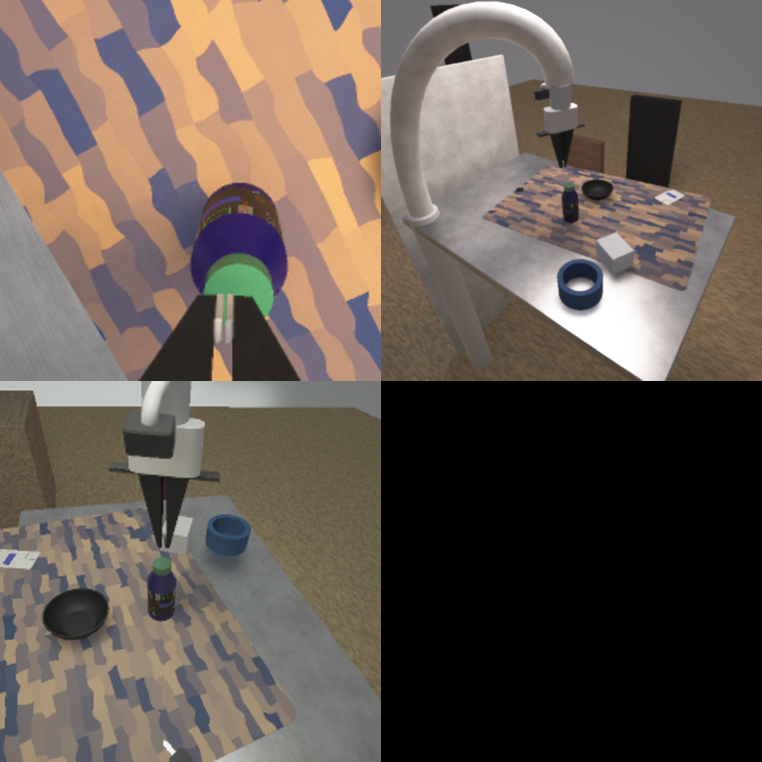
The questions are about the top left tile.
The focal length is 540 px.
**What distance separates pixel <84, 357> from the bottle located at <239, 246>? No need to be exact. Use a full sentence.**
The bottle located at <239, 246> lies at a distance from pixel <84, 357> of about 19cm.

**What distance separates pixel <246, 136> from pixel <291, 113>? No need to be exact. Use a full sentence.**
Pixel <291, 113> lies at a distance from pixel <246, 136> of about 3cm.

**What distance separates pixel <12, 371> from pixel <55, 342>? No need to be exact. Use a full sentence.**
Pixel <55, 342> lies at a distance from pixel <12, 371> of about 4cm.

